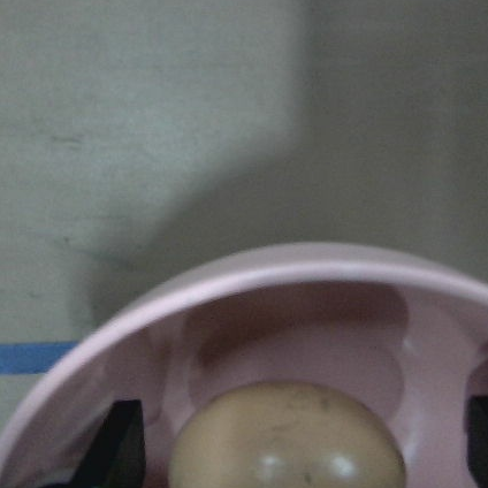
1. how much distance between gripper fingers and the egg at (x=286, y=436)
Right now, the egg at (x=286, y=436) is 4.1 cm from the gripper tips.
